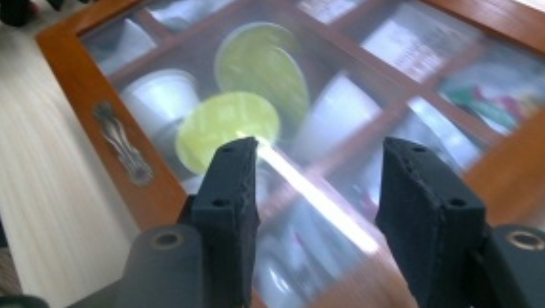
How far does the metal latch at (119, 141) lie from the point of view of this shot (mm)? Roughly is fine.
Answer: 190
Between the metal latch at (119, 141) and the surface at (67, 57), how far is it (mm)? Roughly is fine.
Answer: 85
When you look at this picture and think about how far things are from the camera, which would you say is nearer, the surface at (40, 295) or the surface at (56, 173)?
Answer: surface at (40, 295)
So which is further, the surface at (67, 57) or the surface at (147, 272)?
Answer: surface at (67, 57)
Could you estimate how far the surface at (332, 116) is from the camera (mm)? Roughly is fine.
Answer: 185
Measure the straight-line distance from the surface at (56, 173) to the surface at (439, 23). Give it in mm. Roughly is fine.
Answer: 251
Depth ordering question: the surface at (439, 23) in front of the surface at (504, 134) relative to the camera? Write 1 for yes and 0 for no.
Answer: 0
